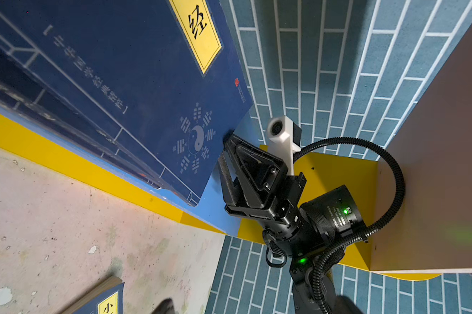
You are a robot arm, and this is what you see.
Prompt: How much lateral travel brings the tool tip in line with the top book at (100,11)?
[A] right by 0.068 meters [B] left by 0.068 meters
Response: B

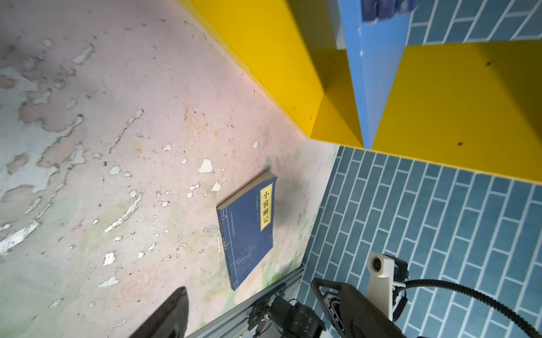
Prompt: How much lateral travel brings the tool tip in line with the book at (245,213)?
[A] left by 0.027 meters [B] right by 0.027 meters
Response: A

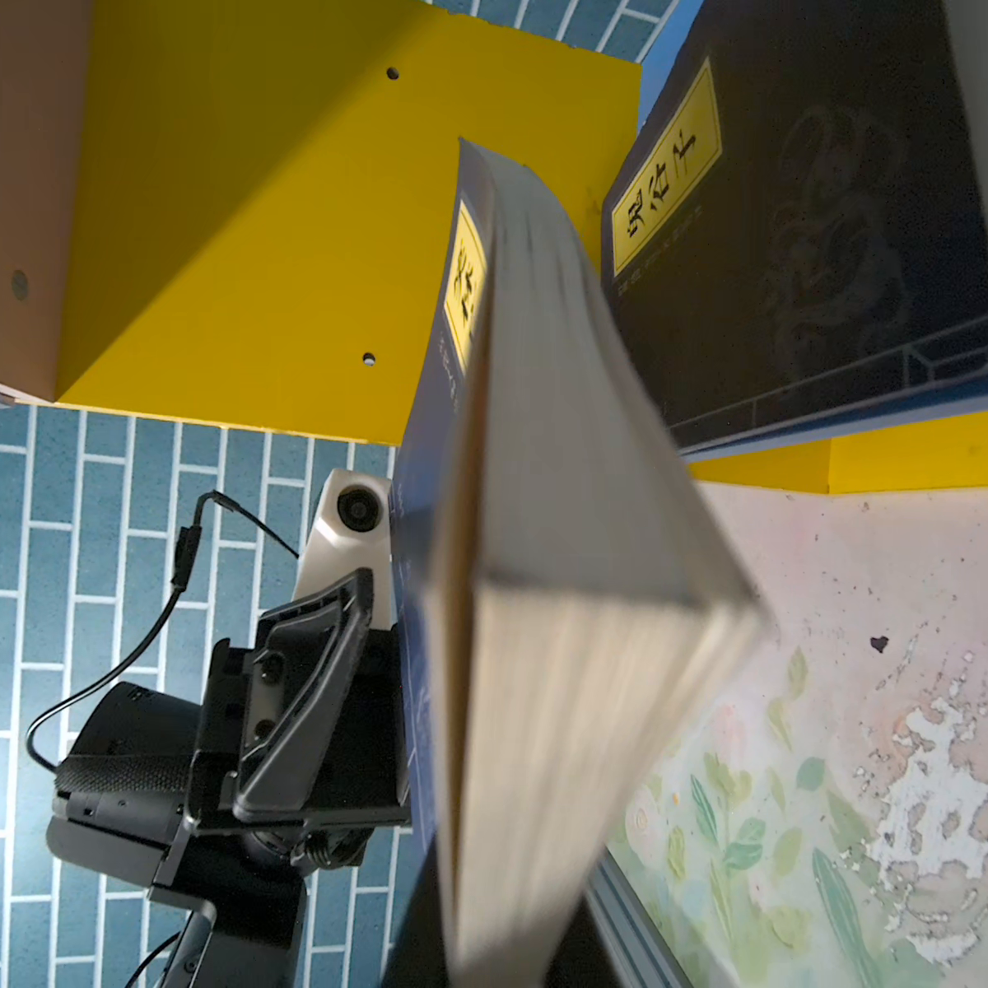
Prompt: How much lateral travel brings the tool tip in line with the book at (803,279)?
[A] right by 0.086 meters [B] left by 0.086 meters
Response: A

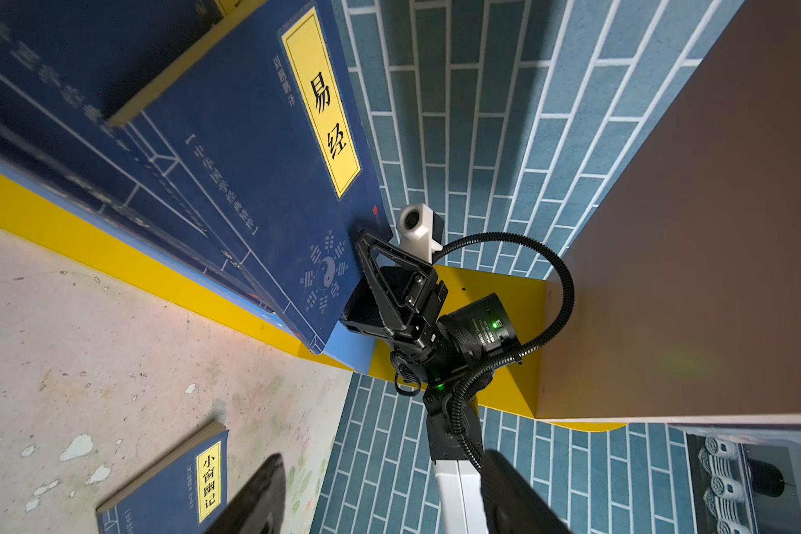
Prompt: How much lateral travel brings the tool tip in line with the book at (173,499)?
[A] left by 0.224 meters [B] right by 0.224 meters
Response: A

